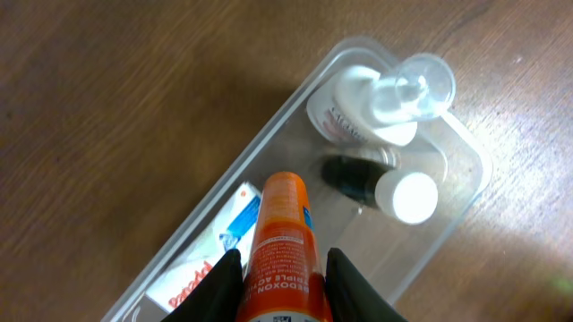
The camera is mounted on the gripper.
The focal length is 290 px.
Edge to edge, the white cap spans 0.034 m.
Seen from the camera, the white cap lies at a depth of 0.162 m.
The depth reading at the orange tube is 0.071 m.
